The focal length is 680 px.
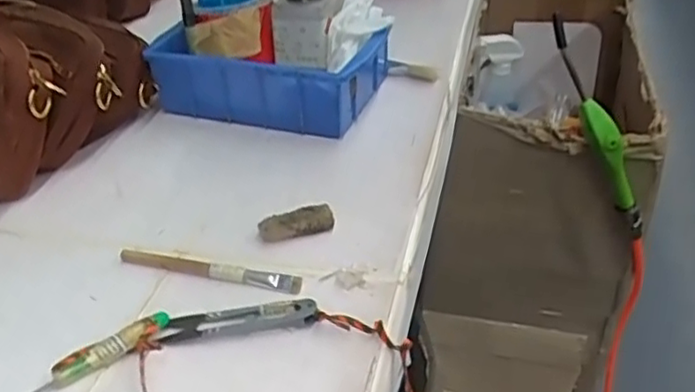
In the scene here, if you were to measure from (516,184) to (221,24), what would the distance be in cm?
36.4

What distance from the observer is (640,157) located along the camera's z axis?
0.71 meters

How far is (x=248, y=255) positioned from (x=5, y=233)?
197 mm

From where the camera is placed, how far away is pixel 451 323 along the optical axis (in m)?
0.92

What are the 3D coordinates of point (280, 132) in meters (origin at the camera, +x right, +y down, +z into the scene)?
(-0.060, -0.056, 0.606)

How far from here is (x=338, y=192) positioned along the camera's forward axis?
0.52 meters

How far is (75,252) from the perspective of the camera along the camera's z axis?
49.4cm

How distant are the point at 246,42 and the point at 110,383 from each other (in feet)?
1.17

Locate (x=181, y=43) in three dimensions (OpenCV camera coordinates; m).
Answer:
(-0.154, -0.141, 0.630)

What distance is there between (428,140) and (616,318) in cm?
44.9

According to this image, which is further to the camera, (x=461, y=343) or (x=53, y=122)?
(x=461, y=343)

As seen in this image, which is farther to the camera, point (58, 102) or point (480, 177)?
point (480, 177)

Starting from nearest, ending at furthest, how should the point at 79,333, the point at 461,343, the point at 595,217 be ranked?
the point at 79,333, the point at 595,217, the point at 461,343

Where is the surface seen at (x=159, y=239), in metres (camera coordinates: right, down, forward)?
(-0.138, 0.032, 0.498)

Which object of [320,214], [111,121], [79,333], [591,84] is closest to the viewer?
[79,333]

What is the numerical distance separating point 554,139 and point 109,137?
17.42 inches

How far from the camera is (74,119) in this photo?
55.2 cm

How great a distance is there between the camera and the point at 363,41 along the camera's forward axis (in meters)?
0.61

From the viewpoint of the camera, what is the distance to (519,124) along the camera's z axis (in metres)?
0.71

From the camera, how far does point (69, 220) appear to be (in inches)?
20.65

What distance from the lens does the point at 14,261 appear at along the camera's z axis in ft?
1.61

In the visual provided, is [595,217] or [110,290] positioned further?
[595,217]

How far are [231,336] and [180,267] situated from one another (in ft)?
0.26
